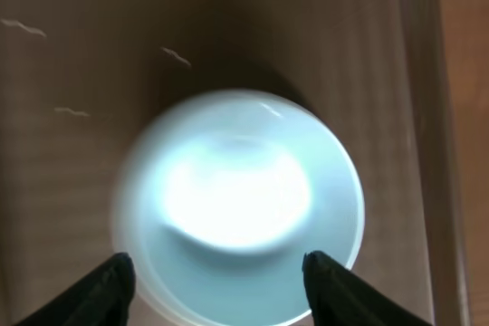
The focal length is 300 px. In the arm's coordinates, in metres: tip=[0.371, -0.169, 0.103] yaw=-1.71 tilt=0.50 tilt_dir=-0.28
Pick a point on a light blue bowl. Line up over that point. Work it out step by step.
Light blue bowl: pixel (238, 197)
Spot straight below the gripper: (202, 218)
Error right in the image ≈ 0.024 m
Error up in the image ≈ 0.015 m
Image right, in the arm's axes = (cos(yaw), sin(yaw)) = (cos(-1.71), sin(-1.71)) = (-0.139, -0.990)
Image up, in the arm's axes = (-sin(yaw), cos(yaw)) = (0.990, -0.139)
Move = error right * image right + error up * image up = 0.024 * (-0.139, -0.990) + 0.015 * (0.990, -0.139) = (0.012, -0.026) m
Goal = tip + move = (0.371, -0.169) + (0.012, -0.026) = (0.383, -0.195) m
Distance to move = sqrt(0.012^2 + (-0.026)^2) = 0.029 m
Lined up already (within 0.02 m)? 0.029 >= 0.02, so no
